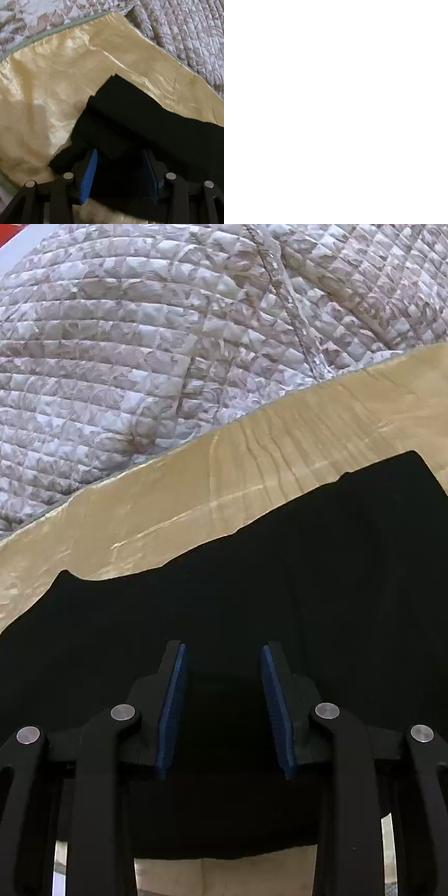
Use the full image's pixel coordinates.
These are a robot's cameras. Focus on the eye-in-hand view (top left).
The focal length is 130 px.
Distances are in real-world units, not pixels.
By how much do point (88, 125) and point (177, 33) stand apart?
0.450 m

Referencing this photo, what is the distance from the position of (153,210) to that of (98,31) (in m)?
0.314

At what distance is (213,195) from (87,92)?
15.6 cm

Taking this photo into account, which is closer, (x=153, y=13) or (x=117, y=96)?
(x=117, y=96)

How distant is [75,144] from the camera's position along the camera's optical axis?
112 mm

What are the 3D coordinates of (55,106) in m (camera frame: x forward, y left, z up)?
(0.129, 0.059, 0.006)

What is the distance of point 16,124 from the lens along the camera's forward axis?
3.86 inches

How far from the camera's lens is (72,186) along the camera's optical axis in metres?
0.069

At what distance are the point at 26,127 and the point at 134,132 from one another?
106 mm

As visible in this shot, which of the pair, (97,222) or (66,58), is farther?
(66,58)

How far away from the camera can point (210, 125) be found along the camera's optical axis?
202 millimetres

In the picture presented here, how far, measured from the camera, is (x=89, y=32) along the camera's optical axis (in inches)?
8.91

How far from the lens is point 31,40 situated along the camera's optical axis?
0.146 metres

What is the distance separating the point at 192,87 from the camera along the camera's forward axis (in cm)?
31.8

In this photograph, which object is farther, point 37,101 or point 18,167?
point 37,101

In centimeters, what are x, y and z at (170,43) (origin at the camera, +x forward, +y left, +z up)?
(38.8, -20.2, 24.4)

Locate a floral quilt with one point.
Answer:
[13,11]

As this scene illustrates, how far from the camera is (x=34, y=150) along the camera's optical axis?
0.096m
